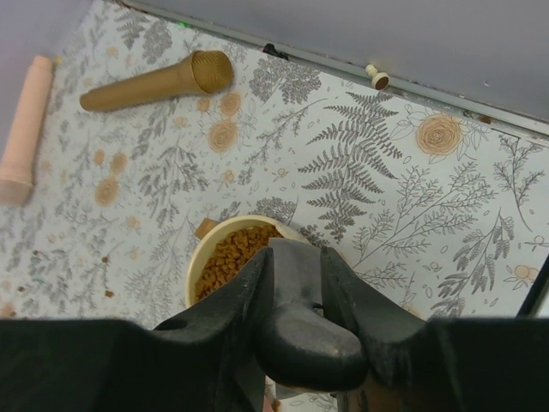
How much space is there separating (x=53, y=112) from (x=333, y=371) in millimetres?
645

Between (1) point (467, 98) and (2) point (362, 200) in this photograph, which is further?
(1) point (467, 98)

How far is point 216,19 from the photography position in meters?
0.505

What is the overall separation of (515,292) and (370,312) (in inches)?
10.67

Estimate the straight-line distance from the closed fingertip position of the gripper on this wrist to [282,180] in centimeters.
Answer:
25.2

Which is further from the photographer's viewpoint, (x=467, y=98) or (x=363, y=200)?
(x=467, y=98)

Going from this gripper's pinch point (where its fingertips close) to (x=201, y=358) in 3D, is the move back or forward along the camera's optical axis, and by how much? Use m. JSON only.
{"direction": "back", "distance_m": 0.100}

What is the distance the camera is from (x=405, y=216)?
335 mm

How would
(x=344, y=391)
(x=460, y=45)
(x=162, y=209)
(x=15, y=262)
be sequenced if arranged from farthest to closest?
(x=15, y=262) → (x=162, y=209) → (x=460, y=45) → (x=344, y=391)

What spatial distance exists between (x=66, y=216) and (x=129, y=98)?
7.27 inches

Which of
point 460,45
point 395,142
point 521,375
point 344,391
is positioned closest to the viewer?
point 521,375

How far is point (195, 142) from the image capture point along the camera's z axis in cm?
45.9

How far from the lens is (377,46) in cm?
37.6

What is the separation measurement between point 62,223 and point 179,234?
201 millimetres

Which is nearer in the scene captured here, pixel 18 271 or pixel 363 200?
pixel 363 200

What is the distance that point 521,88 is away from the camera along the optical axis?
0.321m

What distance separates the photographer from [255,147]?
0.420 metres

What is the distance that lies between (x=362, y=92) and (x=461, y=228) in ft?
0.555

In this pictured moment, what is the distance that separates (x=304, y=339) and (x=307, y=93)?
0.360 m

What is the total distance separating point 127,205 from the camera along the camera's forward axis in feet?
1.577

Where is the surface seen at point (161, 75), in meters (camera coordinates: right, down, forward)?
(-0.134, -0.156, 0.454)

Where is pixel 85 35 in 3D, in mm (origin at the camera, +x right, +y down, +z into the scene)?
(-296, -267, 601)

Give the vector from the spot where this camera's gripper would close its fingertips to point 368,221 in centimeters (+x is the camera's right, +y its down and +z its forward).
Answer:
(8.1, -0.6, 19.9)

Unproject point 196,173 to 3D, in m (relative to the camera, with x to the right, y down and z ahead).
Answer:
(-0.092, -0.038, 0.447)

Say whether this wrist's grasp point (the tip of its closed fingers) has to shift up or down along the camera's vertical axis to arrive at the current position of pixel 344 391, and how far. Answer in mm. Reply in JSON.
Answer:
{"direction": "down", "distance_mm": 19}

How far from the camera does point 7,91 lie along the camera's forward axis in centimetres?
59.9

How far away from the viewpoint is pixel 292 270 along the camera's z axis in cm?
13.5
